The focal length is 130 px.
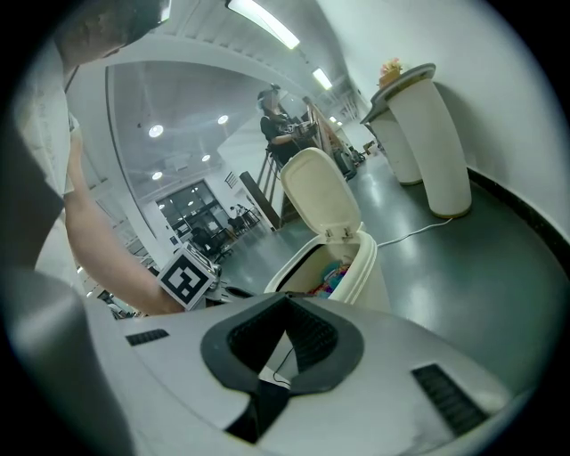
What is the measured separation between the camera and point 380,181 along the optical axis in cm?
157.5

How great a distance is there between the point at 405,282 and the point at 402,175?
3.658 ft

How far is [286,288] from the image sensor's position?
381mm

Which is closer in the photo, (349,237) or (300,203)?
(349,237)

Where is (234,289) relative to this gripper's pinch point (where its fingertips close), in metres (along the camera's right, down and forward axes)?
(-0.097, 0.074, 0.141)

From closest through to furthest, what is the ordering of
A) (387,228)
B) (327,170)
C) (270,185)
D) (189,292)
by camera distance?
1. (189,292)
2. (327,170)
3. (387,228)
4. (270,185)

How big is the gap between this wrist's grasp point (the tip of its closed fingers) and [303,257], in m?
0.315

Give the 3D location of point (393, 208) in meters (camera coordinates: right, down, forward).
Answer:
(0.883, -0.144, 0.938)

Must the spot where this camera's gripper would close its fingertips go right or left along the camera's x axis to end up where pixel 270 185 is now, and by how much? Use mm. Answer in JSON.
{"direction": "left", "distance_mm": 349}

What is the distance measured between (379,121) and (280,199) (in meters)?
2.363

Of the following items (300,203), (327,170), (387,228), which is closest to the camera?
(327,170)

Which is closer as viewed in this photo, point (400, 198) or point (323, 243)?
point (323, 243)

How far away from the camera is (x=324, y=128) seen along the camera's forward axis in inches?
109.77

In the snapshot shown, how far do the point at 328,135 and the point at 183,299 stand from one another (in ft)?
12.334

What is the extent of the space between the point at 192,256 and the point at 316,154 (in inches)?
12.25

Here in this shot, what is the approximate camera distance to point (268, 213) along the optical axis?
8.738ft

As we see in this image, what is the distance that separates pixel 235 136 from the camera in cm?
272.3

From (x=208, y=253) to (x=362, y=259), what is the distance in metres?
3.903

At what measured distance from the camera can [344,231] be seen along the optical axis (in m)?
0.337

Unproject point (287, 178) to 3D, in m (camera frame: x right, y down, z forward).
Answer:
(0.003, -0.134, 0.366)

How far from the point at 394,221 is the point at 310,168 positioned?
89.5cm

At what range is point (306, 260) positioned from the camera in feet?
1.375

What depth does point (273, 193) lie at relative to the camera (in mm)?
2927

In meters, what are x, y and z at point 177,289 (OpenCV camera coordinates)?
(-0.168, 0.099, 0.164)

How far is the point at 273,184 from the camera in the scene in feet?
9.889

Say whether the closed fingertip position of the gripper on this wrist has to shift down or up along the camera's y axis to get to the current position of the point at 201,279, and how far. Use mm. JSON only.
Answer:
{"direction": "down", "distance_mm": 29}

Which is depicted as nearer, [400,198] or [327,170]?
[327,170]
